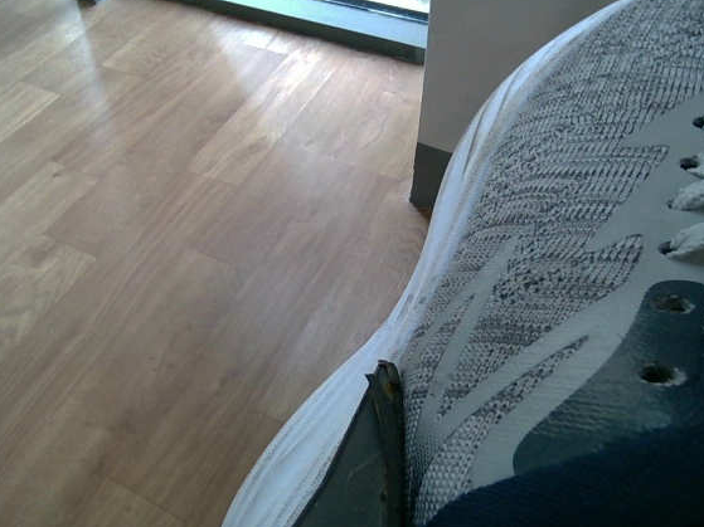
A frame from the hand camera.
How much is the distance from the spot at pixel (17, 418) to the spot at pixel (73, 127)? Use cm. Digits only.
60.4
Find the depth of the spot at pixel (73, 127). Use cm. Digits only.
99.9
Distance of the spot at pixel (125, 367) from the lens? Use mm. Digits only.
674
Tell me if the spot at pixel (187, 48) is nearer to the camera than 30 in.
no
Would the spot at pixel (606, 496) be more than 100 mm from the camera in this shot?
no
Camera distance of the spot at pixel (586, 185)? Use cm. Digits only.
9.5
